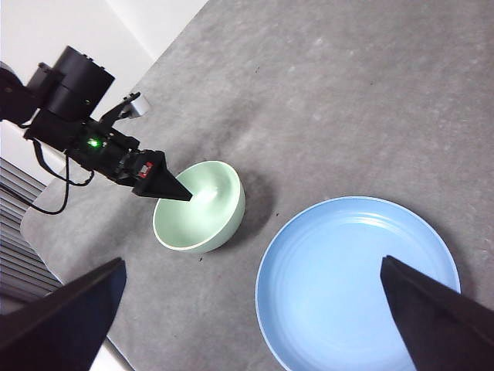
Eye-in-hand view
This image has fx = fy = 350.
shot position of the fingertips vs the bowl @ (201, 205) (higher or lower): Lower
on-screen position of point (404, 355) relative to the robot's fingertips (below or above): Below
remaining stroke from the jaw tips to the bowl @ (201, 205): 0.370 m
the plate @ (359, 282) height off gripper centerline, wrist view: Down: 0.157 m
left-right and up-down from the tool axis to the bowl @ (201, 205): Left: 0.078 m, then down: 0.146 m
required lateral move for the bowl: Left
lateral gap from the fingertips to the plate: Right: 0.111 m
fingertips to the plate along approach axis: 0.201 m
